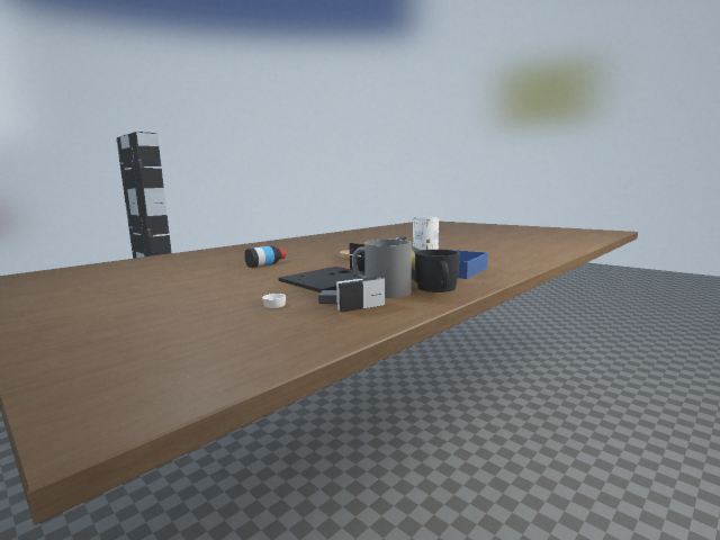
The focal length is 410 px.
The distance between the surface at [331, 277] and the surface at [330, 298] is 7.0 inches.
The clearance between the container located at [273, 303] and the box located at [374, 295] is 3.9 inches.
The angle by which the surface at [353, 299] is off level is 90°.
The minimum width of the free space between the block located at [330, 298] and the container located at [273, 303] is 2.3 inches.
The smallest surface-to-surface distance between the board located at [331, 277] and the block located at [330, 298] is 1.6 inches.
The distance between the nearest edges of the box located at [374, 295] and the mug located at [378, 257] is 1.2 inches.
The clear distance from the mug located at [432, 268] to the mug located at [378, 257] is 0.6 inches.
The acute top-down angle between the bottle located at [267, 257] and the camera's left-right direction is 42°.
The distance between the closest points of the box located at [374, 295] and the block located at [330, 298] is 1.1 inches.
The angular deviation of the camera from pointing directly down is 78°.
